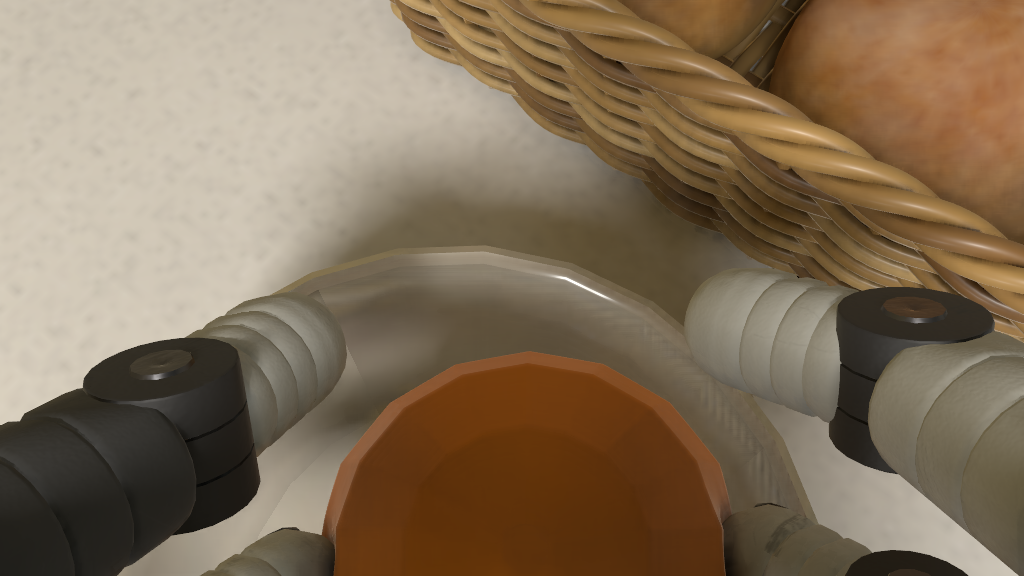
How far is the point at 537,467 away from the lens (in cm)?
12.4

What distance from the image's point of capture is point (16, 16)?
12.03 inches

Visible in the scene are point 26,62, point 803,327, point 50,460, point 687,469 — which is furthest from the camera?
point 26,62

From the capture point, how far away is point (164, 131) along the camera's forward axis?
0.943 feet

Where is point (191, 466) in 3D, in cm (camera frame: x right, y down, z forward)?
(-3.2, 1.8, 9.7)

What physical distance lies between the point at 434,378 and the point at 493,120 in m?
0.15

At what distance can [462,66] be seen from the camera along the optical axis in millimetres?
287

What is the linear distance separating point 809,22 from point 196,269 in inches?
6.96

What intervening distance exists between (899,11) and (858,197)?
7.0 cm

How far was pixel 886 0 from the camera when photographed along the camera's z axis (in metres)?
0.23

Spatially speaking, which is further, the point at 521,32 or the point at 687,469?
the point at 521,32

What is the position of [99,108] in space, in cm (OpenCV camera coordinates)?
(-12.5, -5.4, 29.1)

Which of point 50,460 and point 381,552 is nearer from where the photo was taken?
point 50,460

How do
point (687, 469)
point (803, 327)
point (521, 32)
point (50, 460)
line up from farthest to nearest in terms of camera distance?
point (521, 32) → point (687, 469) → point (803, 327) → point (50, 460)

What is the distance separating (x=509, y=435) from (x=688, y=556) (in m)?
0.03

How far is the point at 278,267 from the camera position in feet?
0.88

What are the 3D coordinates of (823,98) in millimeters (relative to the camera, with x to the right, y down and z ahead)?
(75, -46, 233)

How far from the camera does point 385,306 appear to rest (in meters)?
0.20

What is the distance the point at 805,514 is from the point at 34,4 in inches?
10.99

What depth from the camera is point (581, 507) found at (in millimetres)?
121

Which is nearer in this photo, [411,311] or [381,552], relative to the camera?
[381,552]

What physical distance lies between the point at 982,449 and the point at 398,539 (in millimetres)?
70

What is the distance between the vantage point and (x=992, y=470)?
8.4 centimetres
